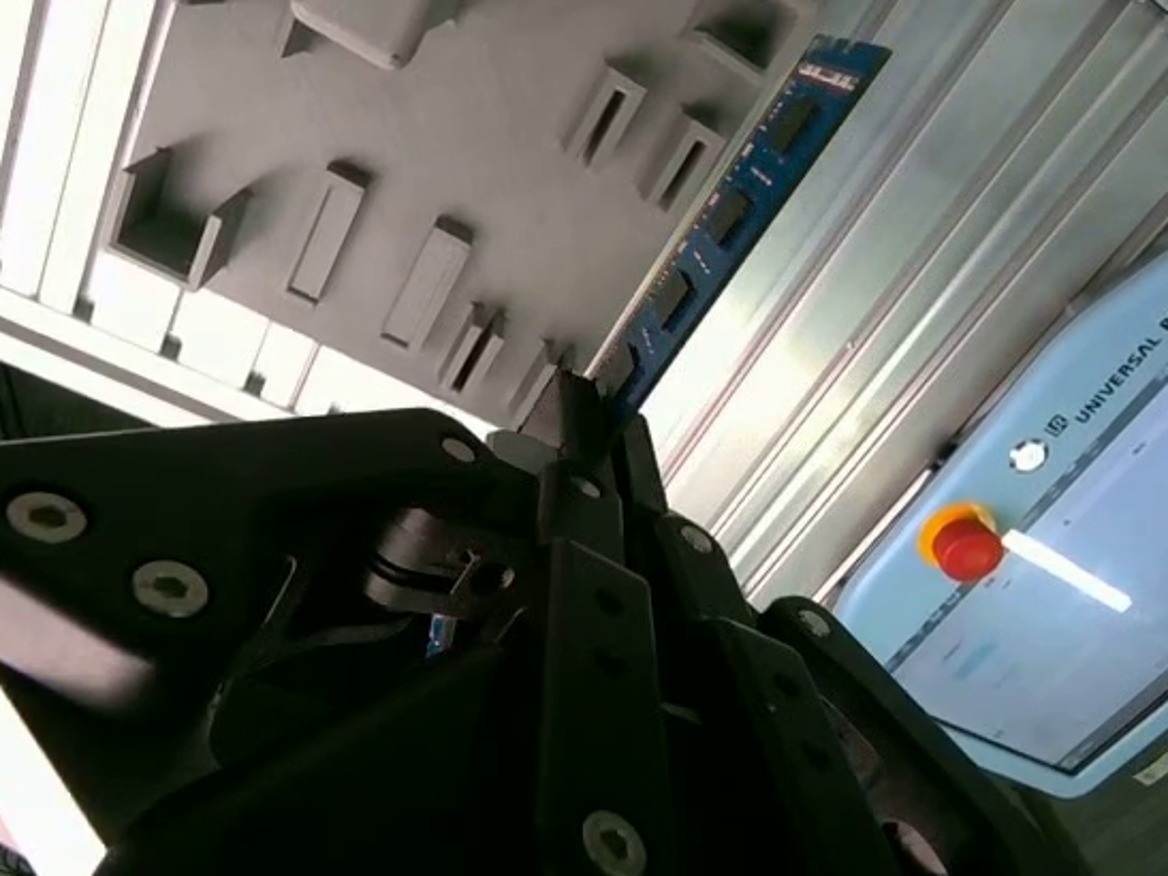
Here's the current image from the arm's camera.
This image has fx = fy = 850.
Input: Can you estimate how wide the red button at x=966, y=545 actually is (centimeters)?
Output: 2.8
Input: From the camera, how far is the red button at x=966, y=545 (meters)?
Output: 0.388
